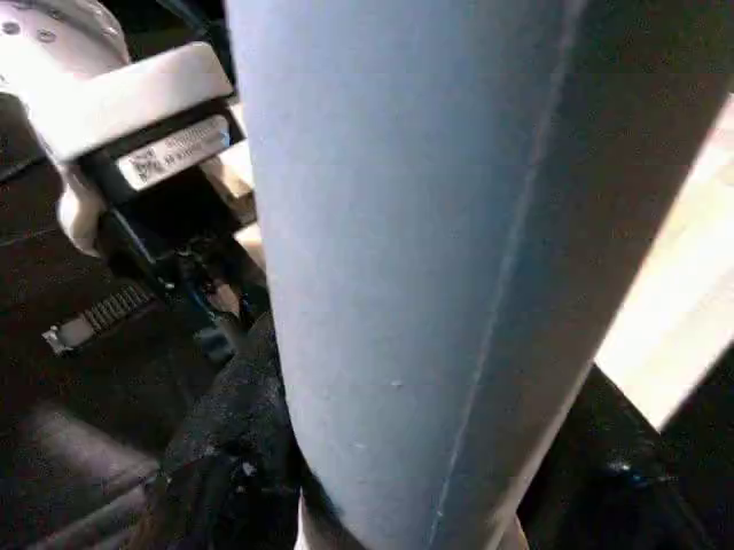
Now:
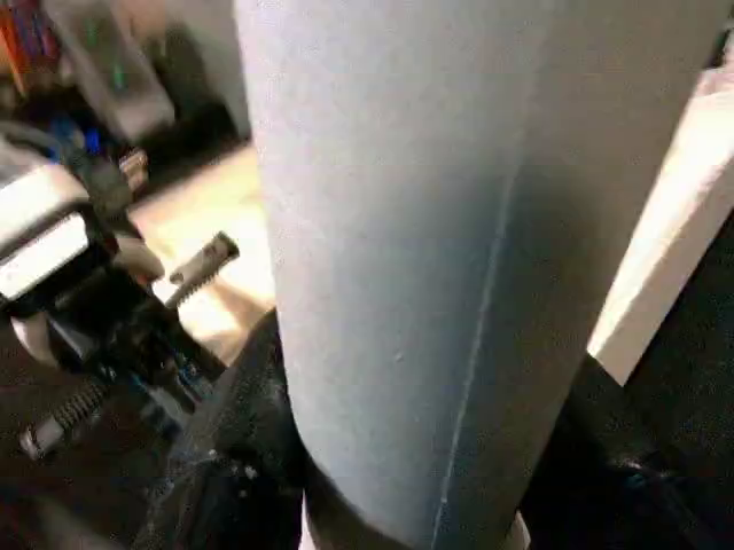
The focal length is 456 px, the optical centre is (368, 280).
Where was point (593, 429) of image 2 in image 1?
on the gripper
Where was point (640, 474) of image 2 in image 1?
on the gripper
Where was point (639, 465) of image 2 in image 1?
on the gripper
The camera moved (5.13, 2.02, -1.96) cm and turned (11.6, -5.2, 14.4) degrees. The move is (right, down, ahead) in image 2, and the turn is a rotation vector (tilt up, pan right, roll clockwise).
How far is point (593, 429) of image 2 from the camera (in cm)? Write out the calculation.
Match in image 1: it moves with the camera, so can't triangulate
Estimated depth ~ 7.0 cm
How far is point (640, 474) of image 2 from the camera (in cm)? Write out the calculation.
Match in image 1: it moves with the camera, so can't triangulate
Estimated depth ~ 6.3 cm
